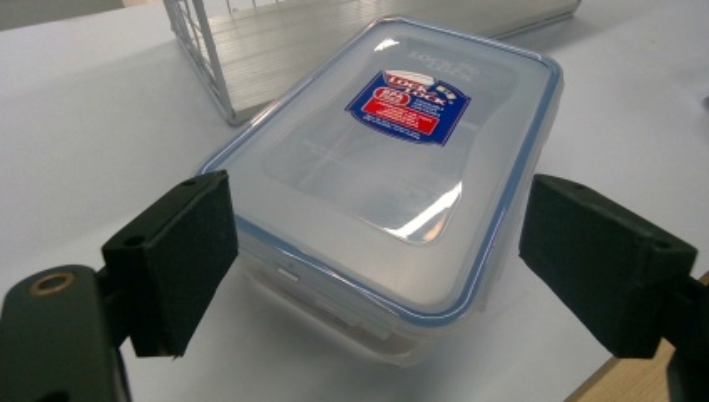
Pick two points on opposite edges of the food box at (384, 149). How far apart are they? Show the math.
True span ≈ 19.0 cm
Endpoints: (305, 314), (443, 29)
Span in pixels = √((443 - 305)² + (314 - 29)²) = 317 px
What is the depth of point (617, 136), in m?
0.279
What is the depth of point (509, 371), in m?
0.169
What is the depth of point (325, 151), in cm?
16.3
